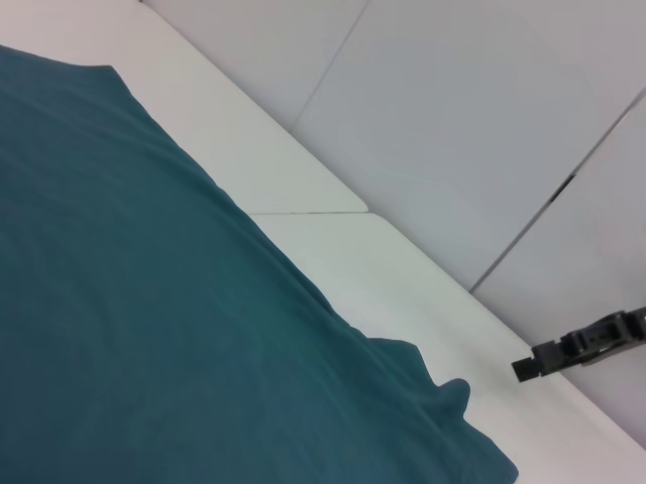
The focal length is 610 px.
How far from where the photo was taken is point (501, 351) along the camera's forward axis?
73.0 cm

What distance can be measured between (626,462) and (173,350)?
1.771 feet

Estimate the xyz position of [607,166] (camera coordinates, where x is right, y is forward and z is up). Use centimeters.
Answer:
(34.4, 73.5, 9.4)

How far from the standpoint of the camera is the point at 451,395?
54.6cm

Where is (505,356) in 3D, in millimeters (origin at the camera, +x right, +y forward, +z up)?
(222, 726, -130)

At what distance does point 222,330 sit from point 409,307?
291 millimetres

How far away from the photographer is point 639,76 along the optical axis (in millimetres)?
703

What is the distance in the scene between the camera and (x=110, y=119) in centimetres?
62.3

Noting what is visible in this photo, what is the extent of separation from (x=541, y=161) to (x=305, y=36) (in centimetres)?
39.7

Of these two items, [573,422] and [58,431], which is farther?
[573,422]

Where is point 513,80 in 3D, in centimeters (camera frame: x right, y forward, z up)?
(24.7, 77.9, 20.9)

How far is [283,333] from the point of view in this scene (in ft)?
1.599

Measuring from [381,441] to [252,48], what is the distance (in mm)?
724

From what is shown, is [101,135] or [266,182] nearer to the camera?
[101,135]

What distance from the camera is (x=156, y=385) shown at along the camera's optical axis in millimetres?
366

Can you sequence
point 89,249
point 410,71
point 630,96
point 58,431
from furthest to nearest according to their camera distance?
1. point 410,71
2. point 630,96
3. point 89,249
4. point 58,431

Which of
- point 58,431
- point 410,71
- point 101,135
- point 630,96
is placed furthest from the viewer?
point 410,71

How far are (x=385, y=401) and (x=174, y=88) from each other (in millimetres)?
528

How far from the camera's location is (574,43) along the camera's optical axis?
2.415 ft

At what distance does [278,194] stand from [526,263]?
1.101 ft

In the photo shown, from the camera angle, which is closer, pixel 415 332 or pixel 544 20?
pixel 415 332

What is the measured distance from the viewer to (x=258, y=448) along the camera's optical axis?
373mm

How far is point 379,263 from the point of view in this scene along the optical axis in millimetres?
737
